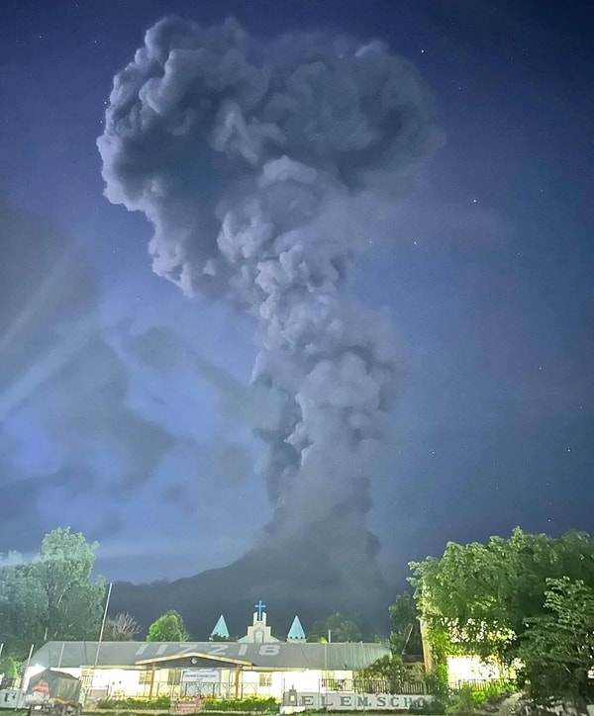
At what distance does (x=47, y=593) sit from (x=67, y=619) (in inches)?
117

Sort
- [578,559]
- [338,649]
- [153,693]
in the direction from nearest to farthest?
[578,559] → [153,693] → [338,649]

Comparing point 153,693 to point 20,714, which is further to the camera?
point 153,693

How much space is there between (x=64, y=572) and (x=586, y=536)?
40825mm

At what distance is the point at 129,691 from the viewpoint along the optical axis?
140 ft

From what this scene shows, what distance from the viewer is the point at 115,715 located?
29.2 m

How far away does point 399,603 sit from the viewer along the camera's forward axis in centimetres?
7000

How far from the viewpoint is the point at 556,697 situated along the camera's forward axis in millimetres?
21234

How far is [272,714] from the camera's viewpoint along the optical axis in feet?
97.1

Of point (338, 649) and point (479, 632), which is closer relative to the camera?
point (479, 632)

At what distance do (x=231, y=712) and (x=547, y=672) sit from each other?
17.3 metres

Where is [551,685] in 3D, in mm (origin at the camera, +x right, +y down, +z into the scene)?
(9380, 12075, 21359)

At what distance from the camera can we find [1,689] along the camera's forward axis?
31.8 meters

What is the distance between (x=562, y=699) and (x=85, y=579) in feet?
137

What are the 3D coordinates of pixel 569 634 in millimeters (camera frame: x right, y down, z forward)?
(10065, 10211, 21422)

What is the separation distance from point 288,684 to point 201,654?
6997mm

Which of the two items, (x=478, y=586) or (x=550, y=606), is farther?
(x=478, y=586)

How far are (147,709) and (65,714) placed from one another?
7.47 meters

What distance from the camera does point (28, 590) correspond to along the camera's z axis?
1761 inches

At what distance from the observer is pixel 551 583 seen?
878 inches

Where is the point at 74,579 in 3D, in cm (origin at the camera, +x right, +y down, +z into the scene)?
(-1904, 1895, 4972)

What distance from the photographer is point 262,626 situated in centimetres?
7581

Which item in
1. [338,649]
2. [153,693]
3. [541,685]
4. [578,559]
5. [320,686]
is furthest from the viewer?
[338,649]
